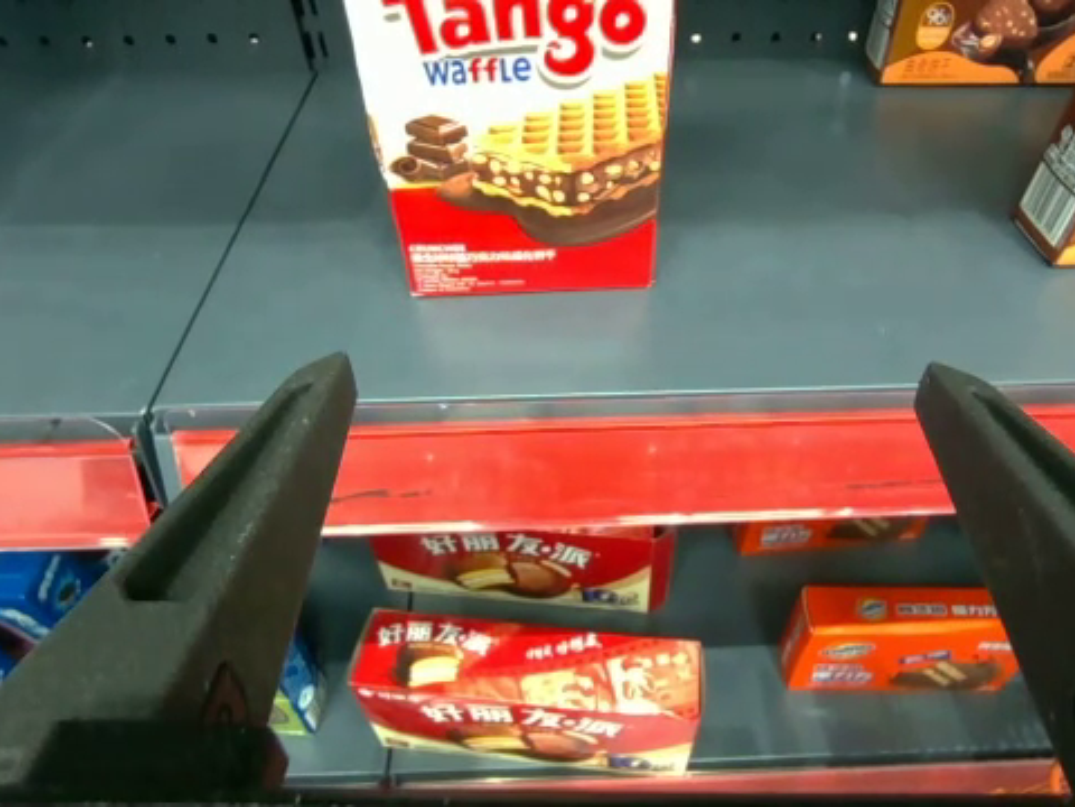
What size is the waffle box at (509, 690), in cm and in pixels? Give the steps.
Real size ≈ 22.6 cm
Edge pixels: (351, 675), (699, 710)
Apparent size = √((699 - 351)² + (710 - 675)²) = 350 px
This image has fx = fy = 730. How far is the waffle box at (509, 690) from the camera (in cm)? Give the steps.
Distance from the camera = focal length · real size / apparent size = 730 · 22.6 / 350 = 47.1 cm
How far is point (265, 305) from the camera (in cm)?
26.9
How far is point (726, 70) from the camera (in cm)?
41.8
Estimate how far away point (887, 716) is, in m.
0.56
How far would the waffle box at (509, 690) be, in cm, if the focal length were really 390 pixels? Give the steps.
Distance from the camera = focal length · real size / apparent size = 390 · 22.6 / 350 = 25.2 cm
